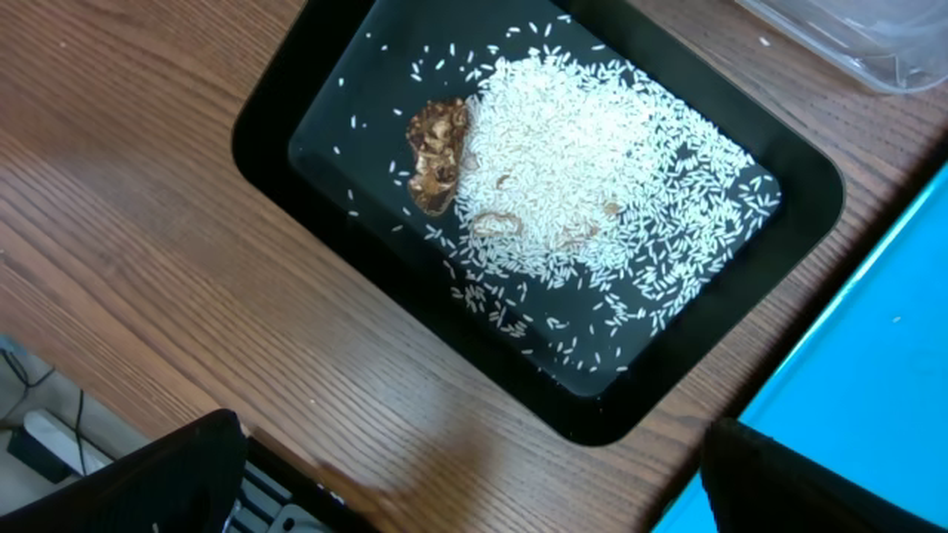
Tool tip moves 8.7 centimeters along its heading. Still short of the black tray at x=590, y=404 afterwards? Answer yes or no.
yes
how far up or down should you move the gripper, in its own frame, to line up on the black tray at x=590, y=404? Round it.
13 centimeters down
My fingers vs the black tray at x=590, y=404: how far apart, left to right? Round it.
7 centimeters right
